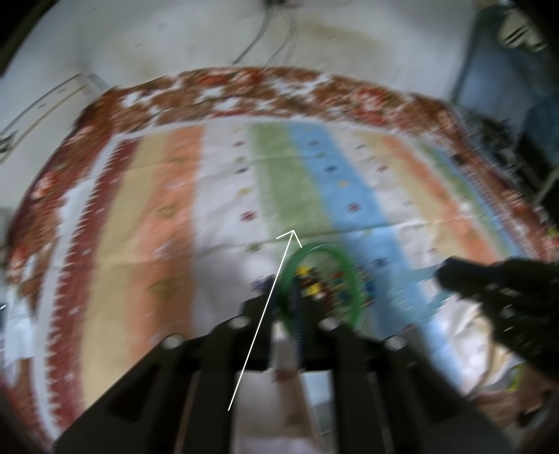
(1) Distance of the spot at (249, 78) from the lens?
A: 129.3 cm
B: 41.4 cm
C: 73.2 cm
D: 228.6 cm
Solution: C: 73.2 cm
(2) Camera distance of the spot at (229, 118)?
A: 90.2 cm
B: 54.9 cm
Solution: B: 54.9 cm
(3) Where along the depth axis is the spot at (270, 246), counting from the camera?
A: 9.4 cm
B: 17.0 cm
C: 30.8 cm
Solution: C: 30.8 cm
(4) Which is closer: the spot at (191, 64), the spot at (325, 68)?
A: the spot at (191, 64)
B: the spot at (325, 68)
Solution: A: the spot at (191, 64)
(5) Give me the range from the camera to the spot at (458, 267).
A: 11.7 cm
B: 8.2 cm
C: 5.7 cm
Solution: A: 11.7 cm
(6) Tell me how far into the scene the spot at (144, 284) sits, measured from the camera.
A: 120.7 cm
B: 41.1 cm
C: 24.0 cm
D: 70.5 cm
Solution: C: 24.0 cm
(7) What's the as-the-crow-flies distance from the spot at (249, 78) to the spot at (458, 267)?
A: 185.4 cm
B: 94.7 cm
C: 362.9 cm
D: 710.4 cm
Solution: B: 94.7 cm
